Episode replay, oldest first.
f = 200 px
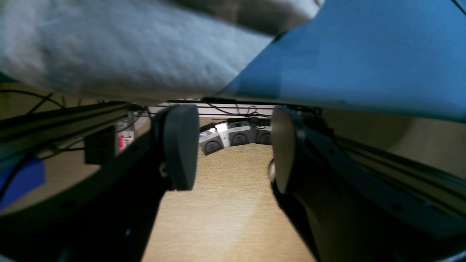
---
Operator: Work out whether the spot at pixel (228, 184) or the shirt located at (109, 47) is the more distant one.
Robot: The spot at pixel (228, 184), by depth.
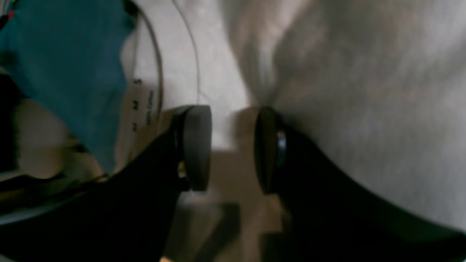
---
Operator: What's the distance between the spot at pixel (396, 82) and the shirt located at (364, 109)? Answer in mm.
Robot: Just about 19 mm.
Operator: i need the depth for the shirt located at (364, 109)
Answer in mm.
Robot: The camera is 97 mm from the shirt located at (364, 109).
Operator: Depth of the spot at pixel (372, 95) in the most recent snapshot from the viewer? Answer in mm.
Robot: 97 mm, roughly.
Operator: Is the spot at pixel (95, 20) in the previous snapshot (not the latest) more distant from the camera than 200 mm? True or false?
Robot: false
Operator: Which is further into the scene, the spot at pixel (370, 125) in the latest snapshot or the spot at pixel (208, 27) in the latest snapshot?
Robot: the spot at pixel (208, 27) in the latest snapshot
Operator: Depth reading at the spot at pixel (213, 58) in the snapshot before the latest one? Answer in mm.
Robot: Roughly 138 mm from the viewpoint.
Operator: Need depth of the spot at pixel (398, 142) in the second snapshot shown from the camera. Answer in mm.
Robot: I'd estimate 93 mm.
